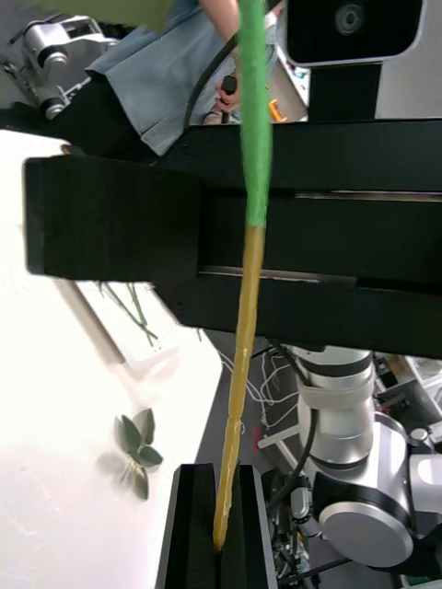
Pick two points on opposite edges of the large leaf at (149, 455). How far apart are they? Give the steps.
Actual span ≈ 2.8 cm
Edge pixels: (149, 447), (151, 465)
Apparent span = √((151 - 149)² + (465 - 447)²) = 18 px
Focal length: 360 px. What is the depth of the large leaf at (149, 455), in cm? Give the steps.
Depth = focal length · actual span / apparent span = 360 · 2.8 / 18 = 56.0 cm
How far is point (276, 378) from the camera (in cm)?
357.7
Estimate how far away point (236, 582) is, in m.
0.078
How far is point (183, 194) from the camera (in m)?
0.097
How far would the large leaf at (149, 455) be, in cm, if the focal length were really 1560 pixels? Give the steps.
Depth = focal length · actual span / apparent span = 1560 · 2.8 / 18 = 242.7 cm
